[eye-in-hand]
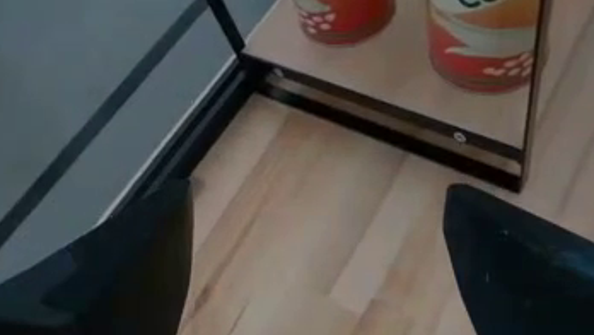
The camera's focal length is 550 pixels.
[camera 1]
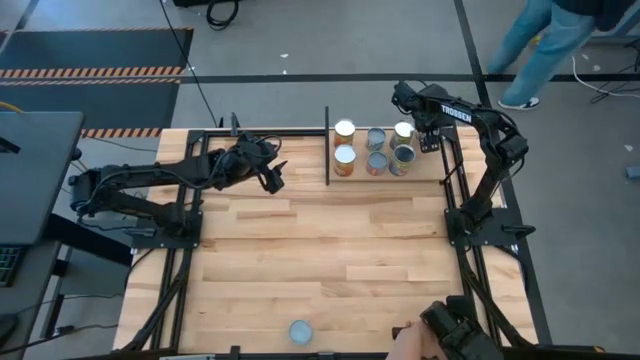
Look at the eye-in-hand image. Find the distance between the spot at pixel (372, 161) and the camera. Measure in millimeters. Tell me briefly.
Around 367 millimeters.
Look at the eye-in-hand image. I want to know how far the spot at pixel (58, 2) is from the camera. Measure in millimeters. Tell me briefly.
Approximately 2097 millimeters.
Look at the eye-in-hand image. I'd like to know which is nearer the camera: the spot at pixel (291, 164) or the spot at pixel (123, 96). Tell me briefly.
The nearer one is the spot at pixel (291, 164).
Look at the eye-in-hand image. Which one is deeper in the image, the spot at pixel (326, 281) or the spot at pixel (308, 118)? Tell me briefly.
The spot at pixel (308, 118), I'd say.
